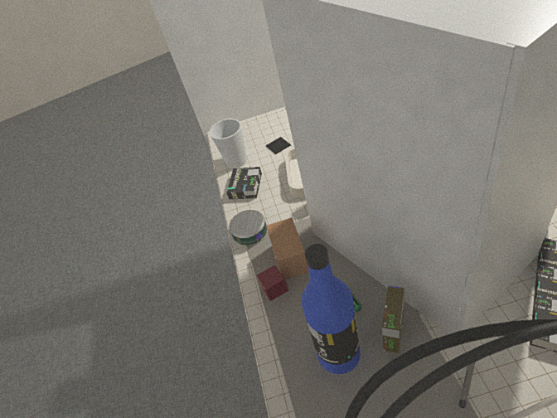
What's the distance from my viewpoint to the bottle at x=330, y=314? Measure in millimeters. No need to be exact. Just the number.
610
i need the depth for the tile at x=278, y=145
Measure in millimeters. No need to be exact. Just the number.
1208
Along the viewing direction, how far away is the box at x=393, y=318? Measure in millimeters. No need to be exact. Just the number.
701
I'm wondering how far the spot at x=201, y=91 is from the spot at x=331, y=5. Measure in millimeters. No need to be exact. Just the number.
789
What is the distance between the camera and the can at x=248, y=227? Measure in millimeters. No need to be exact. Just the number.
974
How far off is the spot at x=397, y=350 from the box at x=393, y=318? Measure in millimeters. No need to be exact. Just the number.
82
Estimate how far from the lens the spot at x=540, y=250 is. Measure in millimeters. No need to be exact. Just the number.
824
